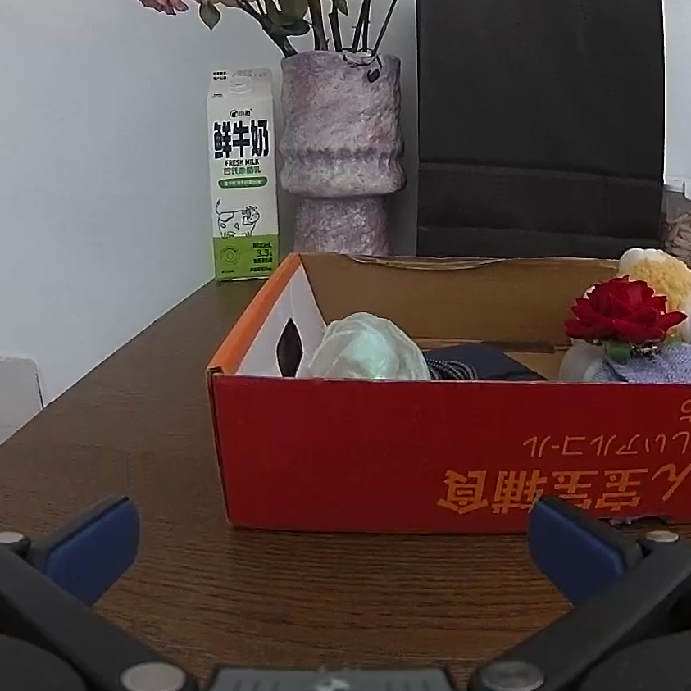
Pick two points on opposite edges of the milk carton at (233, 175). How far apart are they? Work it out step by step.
Actual span ≈ 7.1 cm
Edges: (209, 176), (274, 174)
Span in the image = √((274 − 209)² + (176 − 174)²) = 65 px
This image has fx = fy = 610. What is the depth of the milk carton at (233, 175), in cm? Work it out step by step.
Depth = focal length × actual span / span in the image = 610 × 7.1 / 65 = 66.6 cm
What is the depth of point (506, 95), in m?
0.554
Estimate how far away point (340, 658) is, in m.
0.182
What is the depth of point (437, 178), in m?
0.586
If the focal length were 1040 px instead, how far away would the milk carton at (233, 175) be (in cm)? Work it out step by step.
Depth = focal length × actual span / span in the image = 1040 × 7.1 / 65 = 113.6 cm
